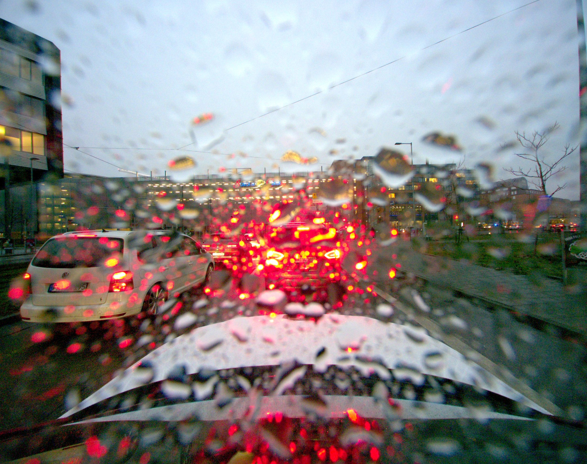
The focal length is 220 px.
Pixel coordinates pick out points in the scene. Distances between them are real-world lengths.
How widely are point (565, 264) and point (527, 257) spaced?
4.09 metres

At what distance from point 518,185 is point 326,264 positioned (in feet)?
31.1

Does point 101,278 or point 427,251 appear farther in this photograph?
point 427,251

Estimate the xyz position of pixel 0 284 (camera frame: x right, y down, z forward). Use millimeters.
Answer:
(-8819, 1583, 6510)

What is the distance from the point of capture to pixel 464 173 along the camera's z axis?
14.4 m

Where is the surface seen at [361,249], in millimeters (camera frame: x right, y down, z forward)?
(4541, 1307, 15569)

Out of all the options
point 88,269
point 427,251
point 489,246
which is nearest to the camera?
point 88,269

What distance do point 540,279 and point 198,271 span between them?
28.7 ft

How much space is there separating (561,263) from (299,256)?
6.19 metres

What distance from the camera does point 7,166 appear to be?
21.5 metres

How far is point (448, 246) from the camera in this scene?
14.2 meters

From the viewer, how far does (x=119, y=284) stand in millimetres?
3489

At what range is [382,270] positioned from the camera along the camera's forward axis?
27.3ft

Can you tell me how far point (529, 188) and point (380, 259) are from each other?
247 inches

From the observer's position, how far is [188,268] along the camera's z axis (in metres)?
5.21

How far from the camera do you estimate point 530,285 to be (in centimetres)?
526

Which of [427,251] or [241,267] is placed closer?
[241,267]

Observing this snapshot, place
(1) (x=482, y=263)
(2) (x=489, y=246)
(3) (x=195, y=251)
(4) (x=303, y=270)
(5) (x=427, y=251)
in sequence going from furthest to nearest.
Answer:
(2) (x=489, y=246) → (5) (x=427, y=251) → (1) (x=482, y=263) → (3) (x=195, y=251) → (4) (x=303, y=270)

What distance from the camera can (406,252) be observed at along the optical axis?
12322 millimetres

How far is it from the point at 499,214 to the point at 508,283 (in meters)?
36.7

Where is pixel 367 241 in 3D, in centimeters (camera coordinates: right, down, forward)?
(745, 117, 2334)

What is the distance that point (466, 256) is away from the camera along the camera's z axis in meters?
9.53

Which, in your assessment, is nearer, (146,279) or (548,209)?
(146,279)
